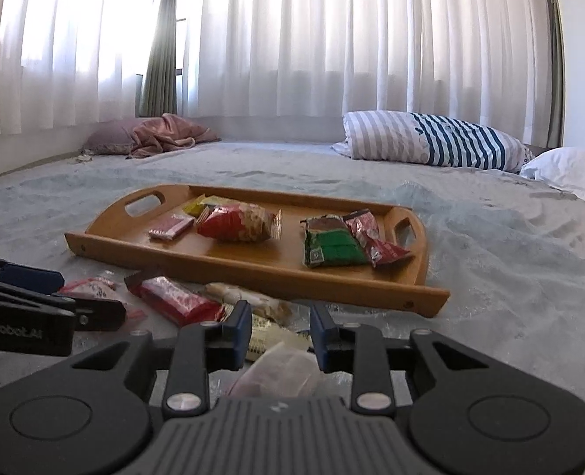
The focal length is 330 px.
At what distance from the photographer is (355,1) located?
4.582 ft

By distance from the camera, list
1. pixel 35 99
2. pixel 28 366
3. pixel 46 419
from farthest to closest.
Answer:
pixel 35 99
pixel 28 366
pixel 46 419

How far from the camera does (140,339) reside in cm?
8.2

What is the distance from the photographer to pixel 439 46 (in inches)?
55.47

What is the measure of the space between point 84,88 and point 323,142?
1.255 meters

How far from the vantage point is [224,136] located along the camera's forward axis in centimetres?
181.2

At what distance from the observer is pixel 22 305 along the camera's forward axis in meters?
0.096

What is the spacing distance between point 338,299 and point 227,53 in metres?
1.807

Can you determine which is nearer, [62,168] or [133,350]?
[133,350]

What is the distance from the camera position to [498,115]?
4.770 feet

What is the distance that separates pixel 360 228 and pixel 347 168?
2.065 feet

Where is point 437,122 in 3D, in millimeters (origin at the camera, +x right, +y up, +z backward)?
(669, 524, -1323)

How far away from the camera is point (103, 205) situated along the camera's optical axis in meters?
0.463

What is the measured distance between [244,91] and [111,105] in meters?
0.740

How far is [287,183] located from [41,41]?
1.162 m

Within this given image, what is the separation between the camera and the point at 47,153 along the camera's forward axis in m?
1.045

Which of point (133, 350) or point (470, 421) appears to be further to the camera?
point (133, 350)

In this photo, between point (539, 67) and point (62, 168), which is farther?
point (539, 67)

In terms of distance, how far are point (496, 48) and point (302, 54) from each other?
1.124 m

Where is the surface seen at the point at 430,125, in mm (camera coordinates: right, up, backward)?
(605, 481, -1271)

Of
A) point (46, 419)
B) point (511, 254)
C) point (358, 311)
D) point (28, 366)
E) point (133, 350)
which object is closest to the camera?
point (46, 419)

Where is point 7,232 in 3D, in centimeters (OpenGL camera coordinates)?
(-41.4, 0.5, -33.9)

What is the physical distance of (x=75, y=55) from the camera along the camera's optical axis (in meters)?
0.994
